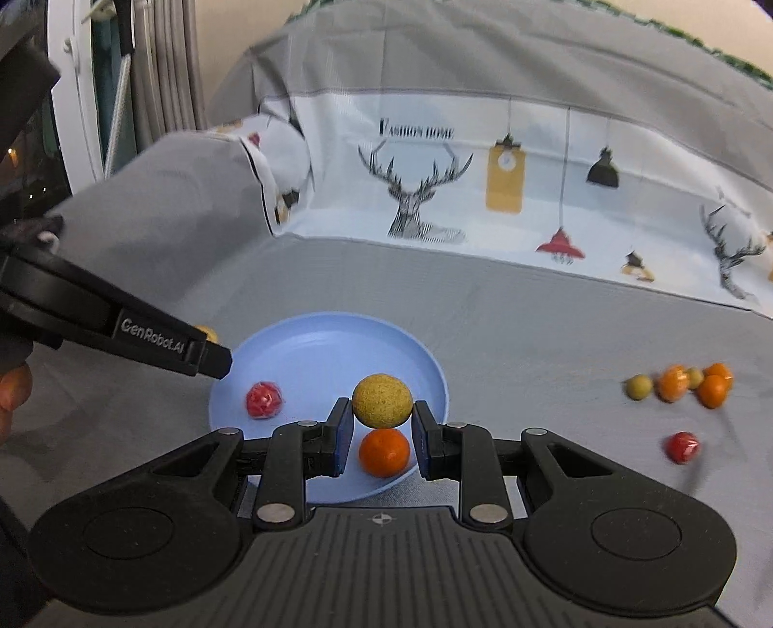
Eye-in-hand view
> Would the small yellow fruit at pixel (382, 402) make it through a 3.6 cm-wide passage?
yes
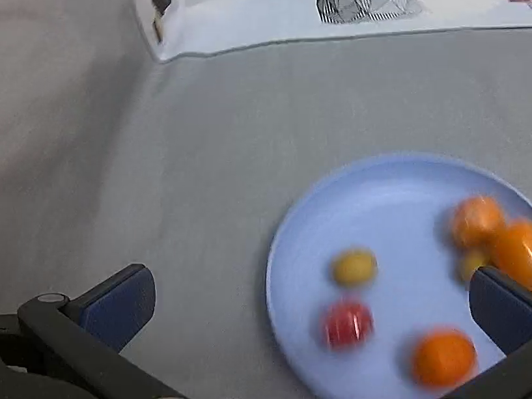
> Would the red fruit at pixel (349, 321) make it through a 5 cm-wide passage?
yes
